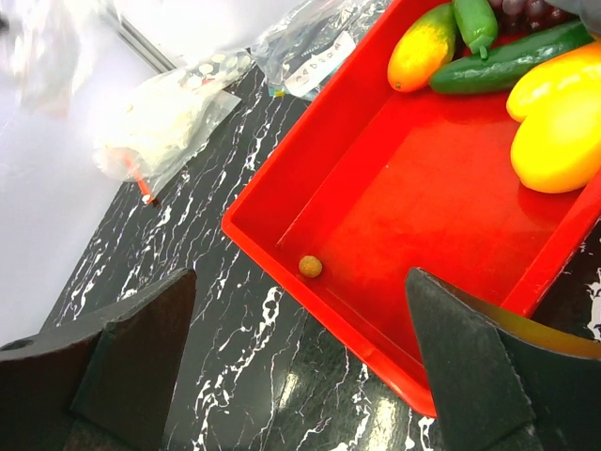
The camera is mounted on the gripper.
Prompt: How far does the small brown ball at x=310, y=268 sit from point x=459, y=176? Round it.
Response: 17 cm

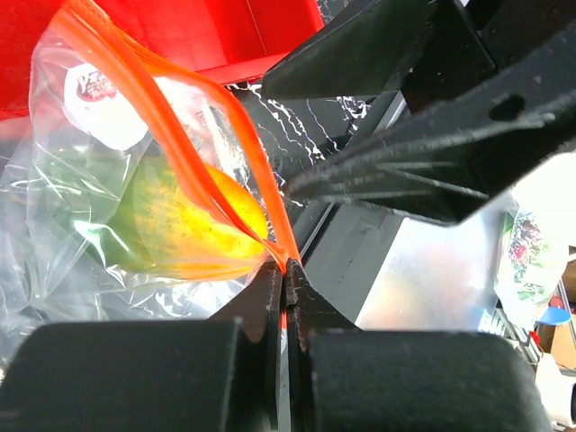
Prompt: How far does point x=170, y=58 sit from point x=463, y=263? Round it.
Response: 61 cm

